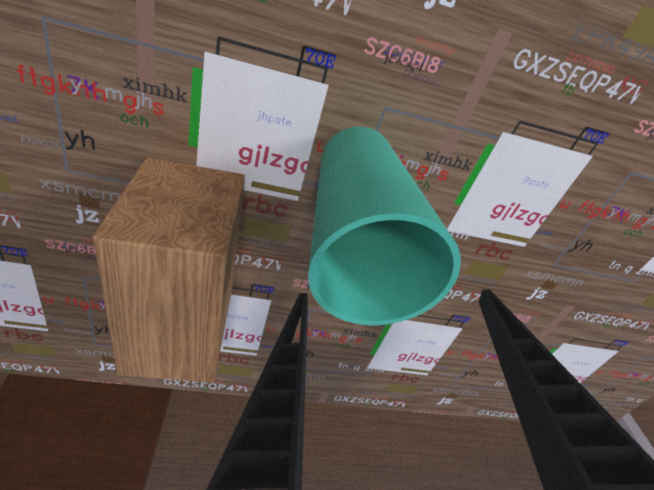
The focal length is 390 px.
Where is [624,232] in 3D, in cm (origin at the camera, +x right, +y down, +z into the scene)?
(23.2, -1.0, 30.2)

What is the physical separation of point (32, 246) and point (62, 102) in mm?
121

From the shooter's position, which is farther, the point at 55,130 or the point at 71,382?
the point at 71,382

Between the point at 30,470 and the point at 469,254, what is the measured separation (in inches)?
64.88

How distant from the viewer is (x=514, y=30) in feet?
0.68

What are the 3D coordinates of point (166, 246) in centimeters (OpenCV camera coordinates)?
(-7.6, 0.1, 18.5)

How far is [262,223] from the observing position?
279 millimetres

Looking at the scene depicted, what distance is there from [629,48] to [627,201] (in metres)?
0.12

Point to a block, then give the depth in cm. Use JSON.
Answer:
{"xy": [170, 269], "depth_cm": 19.2}

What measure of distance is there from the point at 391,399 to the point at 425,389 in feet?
0.13

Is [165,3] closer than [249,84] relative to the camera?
Yes

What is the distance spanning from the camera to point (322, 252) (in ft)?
0.52

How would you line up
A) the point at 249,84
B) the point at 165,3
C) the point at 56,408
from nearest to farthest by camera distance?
the point at 165,3
the point at 249,84
the point at 56,408

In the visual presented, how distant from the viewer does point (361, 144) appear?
21.0 cm

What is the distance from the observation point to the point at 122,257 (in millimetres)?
185

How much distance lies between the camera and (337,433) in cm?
245.1

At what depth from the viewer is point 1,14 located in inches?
7.54

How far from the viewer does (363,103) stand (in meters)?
0.23

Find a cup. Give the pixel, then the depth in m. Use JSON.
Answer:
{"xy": [376, 253], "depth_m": 0.218}
